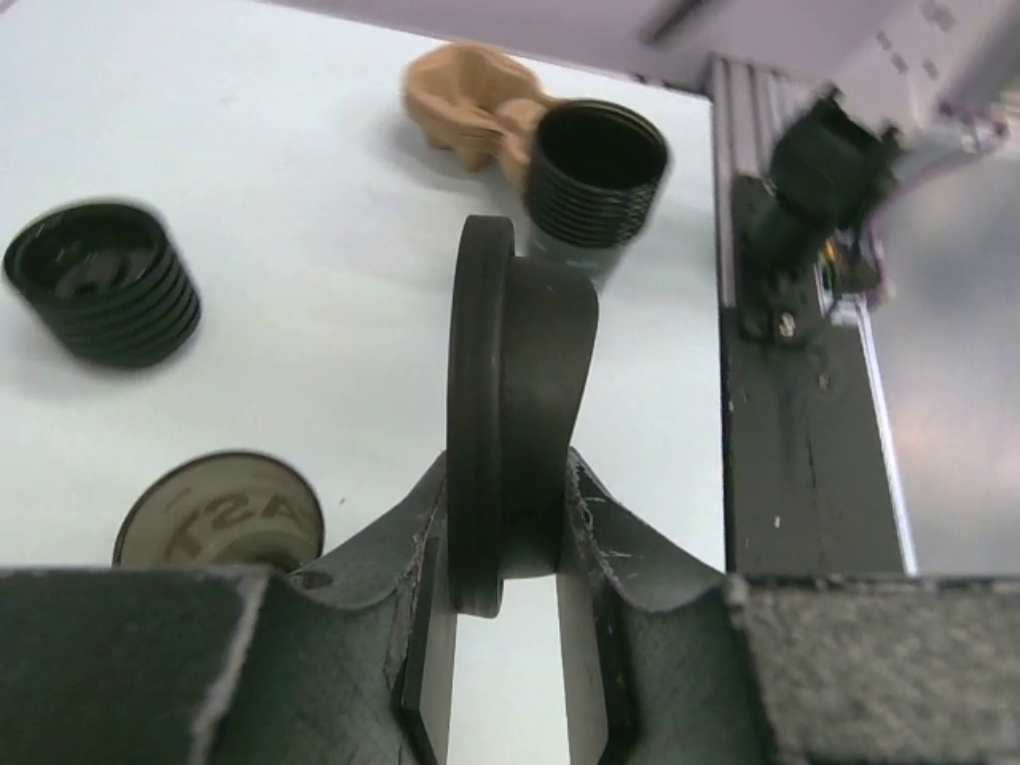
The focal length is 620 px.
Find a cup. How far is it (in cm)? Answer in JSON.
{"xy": [600, 158], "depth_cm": 42.8}
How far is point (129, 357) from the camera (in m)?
0.39
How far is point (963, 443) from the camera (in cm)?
47.7
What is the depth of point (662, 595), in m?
0.07
